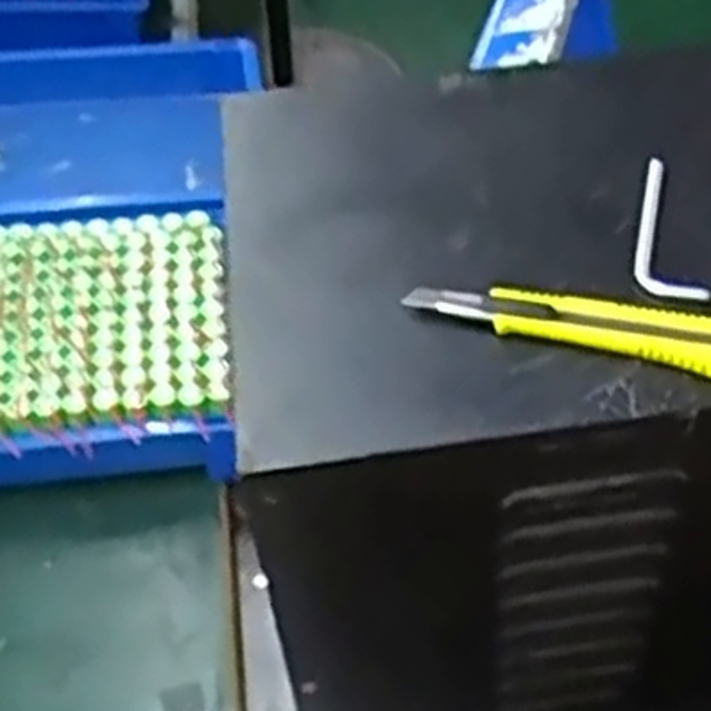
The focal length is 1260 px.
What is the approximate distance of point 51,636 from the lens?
32.63 inches

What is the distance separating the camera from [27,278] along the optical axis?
0.92 m

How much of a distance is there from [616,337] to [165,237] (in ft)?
1.69

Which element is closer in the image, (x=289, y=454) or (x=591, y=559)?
(x=289, y=454)

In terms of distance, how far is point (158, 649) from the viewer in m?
0.82

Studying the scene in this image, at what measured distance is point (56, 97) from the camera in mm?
1129

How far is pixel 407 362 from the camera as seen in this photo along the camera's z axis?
0.50 metres

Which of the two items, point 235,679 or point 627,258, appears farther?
point 235,679

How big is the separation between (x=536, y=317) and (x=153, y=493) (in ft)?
1.45

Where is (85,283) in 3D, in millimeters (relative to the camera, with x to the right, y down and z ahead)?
(-191, -52, 916)

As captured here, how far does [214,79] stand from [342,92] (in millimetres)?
555

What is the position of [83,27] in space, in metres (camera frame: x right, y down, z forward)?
(-0.248, -0.300, 1.160)

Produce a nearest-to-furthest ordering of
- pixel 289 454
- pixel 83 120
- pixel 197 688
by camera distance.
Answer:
pixel 289 454
pixel 197 688
pixel 83 120

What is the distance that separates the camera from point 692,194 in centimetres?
54.1

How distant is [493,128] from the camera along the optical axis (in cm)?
57.7

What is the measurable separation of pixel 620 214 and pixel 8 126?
716 millimetres

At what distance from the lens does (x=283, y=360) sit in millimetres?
516

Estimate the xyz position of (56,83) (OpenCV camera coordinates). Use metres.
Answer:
(-0.264, -0.242, 1.133)

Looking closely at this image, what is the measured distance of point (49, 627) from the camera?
833 millimetres

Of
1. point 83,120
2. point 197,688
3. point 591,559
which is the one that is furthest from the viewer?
point 83,120

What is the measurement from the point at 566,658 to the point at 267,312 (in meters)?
0.24

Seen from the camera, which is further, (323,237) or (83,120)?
(83,120)

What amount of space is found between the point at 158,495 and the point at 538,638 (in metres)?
0.35
